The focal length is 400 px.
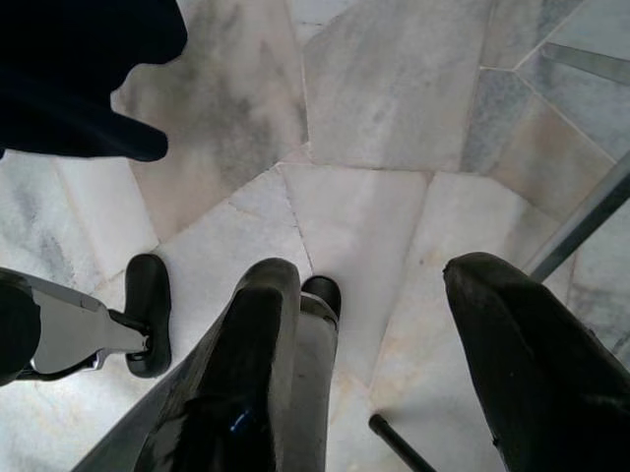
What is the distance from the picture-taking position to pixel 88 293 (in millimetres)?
632

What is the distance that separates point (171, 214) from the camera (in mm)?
619

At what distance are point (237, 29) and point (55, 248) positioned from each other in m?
0.457

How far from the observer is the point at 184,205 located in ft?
2.025

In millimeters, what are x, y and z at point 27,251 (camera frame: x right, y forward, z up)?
(-475, 635, -34)

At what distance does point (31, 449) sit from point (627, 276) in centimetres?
98.3

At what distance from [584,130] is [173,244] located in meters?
0.646

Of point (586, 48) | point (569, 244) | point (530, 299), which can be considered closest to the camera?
point (530, 299)

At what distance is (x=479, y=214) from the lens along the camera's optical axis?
59.0 cm

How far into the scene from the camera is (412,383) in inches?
23.86

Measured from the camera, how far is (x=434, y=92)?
58.9 centimetres

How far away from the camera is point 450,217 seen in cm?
59.2

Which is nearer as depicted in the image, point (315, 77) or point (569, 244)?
point (569, 244)

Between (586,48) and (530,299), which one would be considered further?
(586,48)

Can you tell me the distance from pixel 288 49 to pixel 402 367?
1.703 ft

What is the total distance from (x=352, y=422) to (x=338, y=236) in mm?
292

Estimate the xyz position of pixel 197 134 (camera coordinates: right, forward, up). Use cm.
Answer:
(-18.8, 61.2, 15.1)

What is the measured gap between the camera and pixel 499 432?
74 mm

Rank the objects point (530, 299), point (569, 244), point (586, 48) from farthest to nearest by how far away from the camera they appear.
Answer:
point (586, 48), point (569, 244), point (530, 299)

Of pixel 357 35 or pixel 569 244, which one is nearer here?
pixel 569 244

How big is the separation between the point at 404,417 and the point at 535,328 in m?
0.616

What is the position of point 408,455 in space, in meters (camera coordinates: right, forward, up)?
(0.121, 0.526, -0.303)

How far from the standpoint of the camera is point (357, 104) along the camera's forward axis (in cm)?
59.6
